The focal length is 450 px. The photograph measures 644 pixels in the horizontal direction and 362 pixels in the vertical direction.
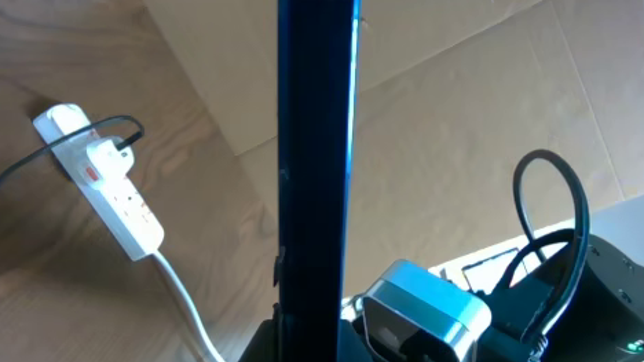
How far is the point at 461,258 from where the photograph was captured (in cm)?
95.6

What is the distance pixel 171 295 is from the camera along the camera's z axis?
23.30 inches

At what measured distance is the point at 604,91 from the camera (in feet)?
2.56

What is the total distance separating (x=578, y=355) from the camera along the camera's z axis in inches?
8.47

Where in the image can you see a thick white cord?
(190,309)

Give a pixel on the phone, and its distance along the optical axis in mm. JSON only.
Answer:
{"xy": [319, 143], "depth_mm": 58}

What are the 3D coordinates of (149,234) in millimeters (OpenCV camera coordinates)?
(-220, 68, 563)

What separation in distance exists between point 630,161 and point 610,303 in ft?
2.47

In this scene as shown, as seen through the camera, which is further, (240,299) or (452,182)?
(452,182)

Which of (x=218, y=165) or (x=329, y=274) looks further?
(x=218, y=165)

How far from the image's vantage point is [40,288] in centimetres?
42.4

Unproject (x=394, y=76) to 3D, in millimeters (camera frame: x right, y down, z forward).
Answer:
(135, -196, 845)

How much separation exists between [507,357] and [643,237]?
4205 millimetres

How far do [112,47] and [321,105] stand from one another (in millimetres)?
768

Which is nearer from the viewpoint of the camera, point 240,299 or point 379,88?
point 240,299

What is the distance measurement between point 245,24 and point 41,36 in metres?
0.38

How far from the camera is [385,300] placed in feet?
0.51

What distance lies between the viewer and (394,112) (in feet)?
2.86

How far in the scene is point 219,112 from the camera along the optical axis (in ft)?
3.09
